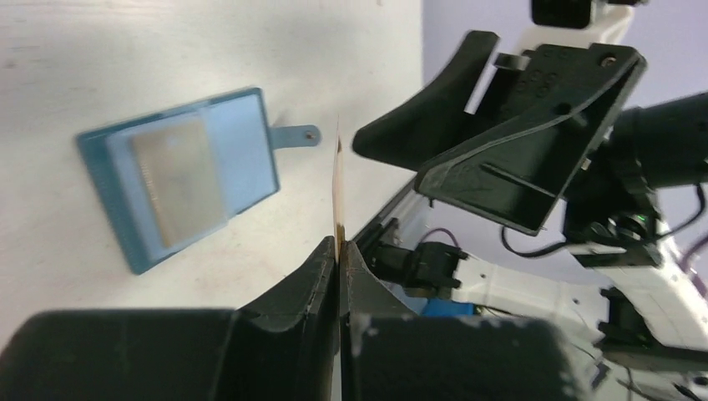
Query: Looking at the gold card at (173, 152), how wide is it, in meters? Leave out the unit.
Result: 0.055
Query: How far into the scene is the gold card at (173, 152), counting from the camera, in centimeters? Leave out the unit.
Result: 26.5
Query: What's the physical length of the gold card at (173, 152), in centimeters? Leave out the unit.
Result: 8.7
